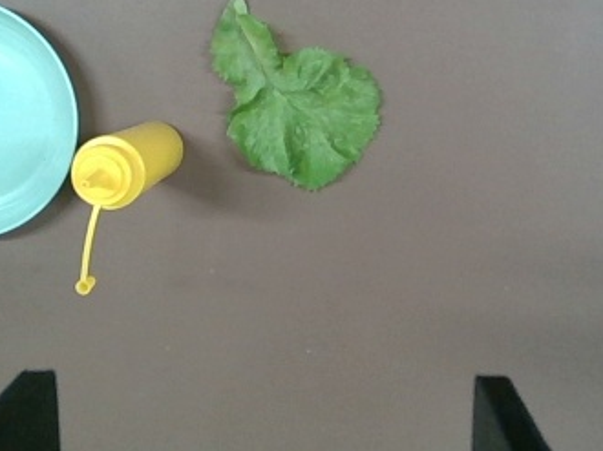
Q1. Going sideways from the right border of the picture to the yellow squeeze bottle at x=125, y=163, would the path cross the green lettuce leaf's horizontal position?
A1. yes

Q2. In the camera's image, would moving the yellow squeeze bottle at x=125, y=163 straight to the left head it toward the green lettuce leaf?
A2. no

